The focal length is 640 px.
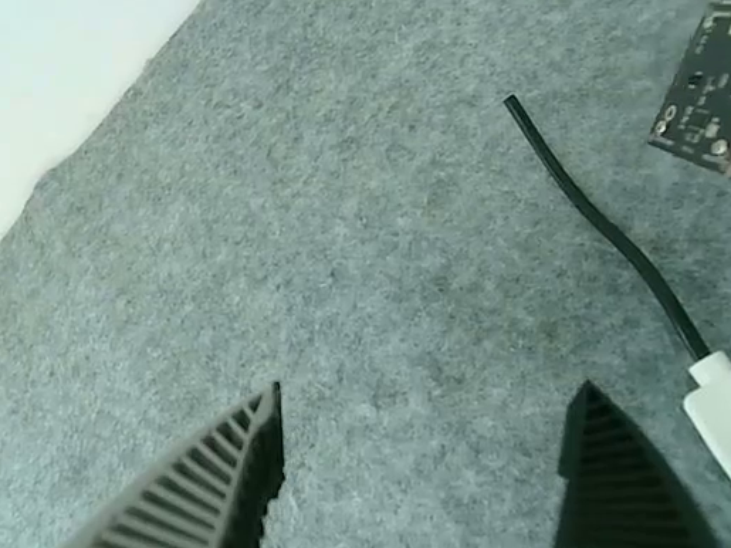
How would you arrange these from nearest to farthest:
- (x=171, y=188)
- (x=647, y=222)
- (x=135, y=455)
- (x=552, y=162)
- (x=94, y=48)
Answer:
(x=647, y=222) → (x=552, y=162) → (x=135, y=455) → (x=171, y=188) → (x=94, y=48)

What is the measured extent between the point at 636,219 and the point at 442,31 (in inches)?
5.38

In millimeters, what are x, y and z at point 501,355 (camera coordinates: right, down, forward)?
(54, 33, 256)

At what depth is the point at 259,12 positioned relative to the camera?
389 millimetres

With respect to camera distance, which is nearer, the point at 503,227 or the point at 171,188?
the point at 503,227

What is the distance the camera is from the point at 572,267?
9.96 inches

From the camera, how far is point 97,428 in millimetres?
355

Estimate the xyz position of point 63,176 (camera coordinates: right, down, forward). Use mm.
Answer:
(-208, -67, 439)

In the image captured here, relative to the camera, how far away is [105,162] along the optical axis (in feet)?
1.383

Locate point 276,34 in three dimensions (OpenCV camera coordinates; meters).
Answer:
(-0.052, -0.139, 0.376)

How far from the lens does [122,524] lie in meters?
0.087

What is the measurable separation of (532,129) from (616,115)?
0.033m

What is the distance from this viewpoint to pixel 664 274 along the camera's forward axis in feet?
0.775

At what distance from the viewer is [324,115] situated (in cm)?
33.9

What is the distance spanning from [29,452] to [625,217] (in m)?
0.352

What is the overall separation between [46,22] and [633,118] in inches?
13.23

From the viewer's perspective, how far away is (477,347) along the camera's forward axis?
0.858ft

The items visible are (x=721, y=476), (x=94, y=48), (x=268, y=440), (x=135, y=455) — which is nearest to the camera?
(x=268, y=440)

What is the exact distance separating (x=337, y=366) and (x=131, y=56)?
0.269 metres

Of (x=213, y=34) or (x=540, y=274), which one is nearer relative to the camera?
(x=540, y=274)

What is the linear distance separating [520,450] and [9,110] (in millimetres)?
371

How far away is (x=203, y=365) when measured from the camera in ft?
1.084

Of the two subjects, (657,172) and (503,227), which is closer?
(657,172)
